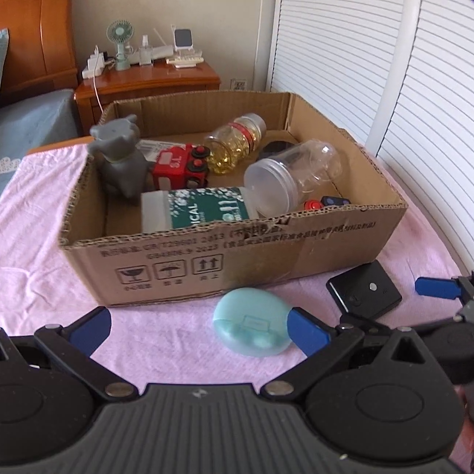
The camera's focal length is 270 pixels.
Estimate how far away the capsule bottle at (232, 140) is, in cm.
27.7
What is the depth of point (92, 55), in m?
0.767
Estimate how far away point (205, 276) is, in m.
0.184
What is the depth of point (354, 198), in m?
0.236
